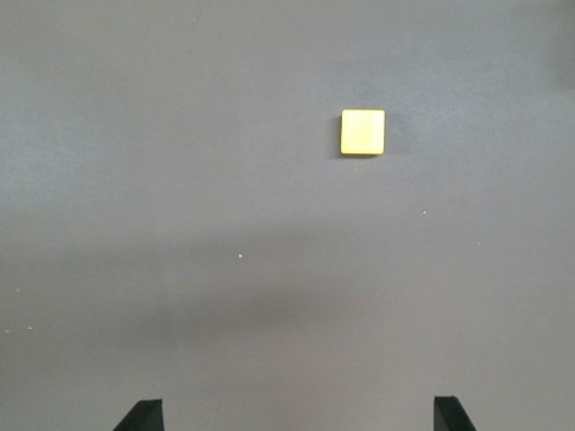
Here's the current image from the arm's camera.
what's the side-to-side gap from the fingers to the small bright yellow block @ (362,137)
2.1 inches right
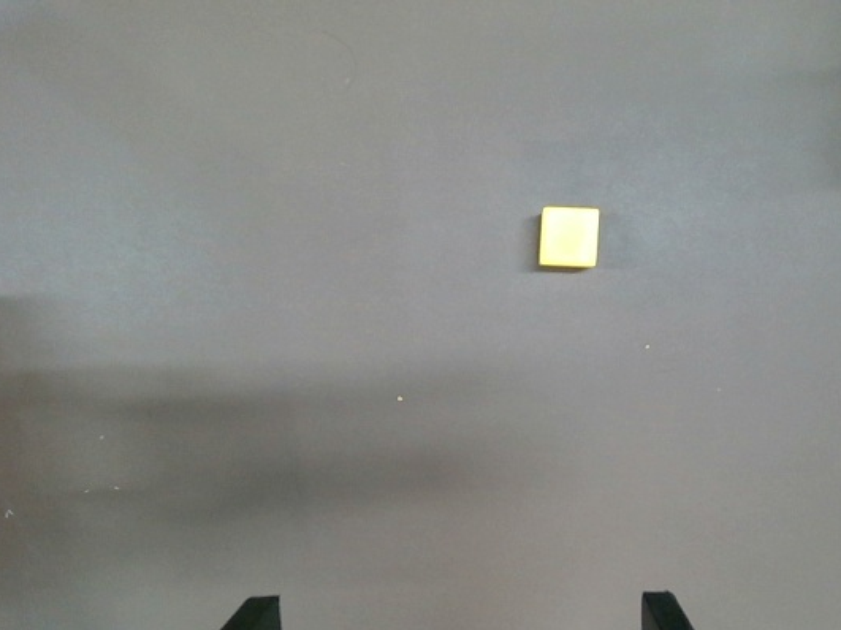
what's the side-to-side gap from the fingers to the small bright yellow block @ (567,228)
2.8 inches right
